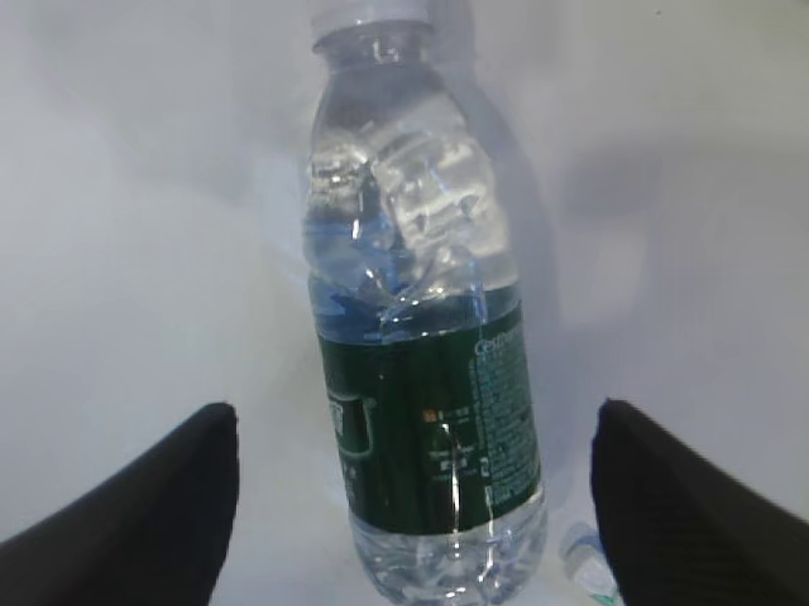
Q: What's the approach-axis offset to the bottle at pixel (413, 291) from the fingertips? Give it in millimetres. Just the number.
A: 46
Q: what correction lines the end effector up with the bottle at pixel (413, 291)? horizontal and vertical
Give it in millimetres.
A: left: 0 / up: 14
